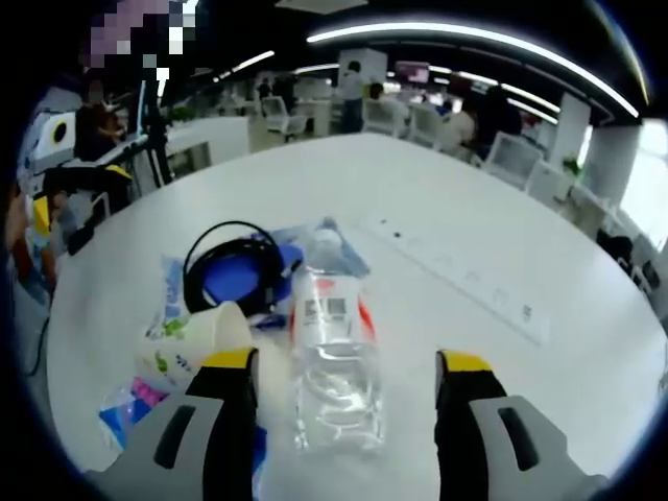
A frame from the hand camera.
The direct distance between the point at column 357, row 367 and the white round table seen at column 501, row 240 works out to 12.7 inches.
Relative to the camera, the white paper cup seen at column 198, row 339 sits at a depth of 3.8 inches.
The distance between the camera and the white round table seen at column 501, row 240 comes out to 11.7 inches.
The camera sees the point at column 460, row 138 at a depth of 76.6 inches.
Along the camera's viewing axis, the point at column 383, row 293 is 8.3 inches out.
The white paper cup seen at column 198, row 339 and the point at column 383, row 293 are 6.5 inches apart.
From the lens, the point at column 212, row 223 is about 11.2 inches away.
